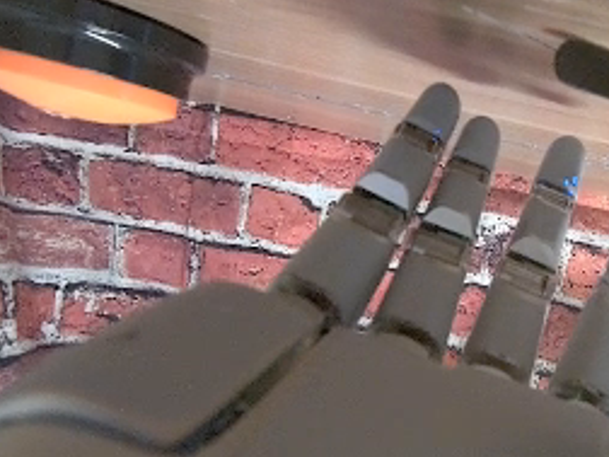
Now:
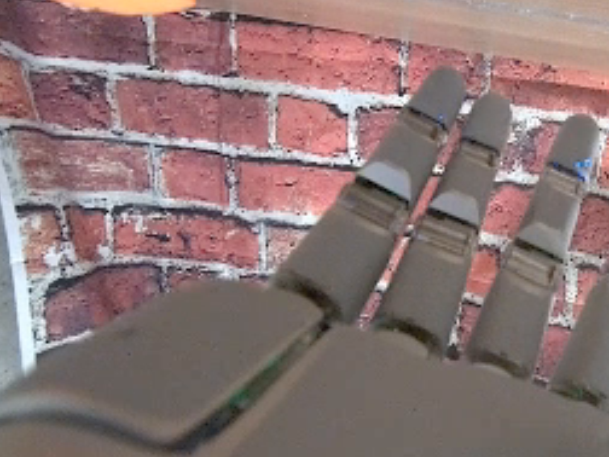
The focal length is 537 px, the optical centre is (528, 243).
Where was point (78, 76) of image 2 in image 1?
[52, 152]
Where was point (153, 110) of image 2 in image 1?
[124, 190]
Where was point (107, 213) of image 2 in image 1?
[58, 290]
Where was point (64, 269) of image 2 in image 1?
[0, 348]
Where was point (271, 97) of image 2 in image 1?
[245, 187]
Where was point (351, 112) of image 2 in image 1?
[324, 206]
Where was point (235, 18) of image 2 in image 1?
[220, 110]
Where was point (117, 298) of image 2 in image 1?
hidden
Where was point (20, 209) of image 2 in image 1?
out of view
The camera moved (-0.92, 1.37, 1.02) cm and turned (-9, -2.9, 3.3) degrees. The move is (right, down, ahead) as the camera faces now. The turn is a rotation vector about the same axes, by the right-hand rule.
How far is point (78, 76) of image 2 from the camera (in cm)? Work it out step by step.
Match in image 1: (52, 152)
Lens distortion: small, but non-square pixels can throw off triangulation
Depth ≈ 62.6 cm
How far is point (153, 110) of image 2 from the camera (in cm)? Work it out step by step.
Match in image 1: (124, 190)
Lens distortion: small, but non-square pixels can throw off triangulation
Depth ≈ 63.8 cm
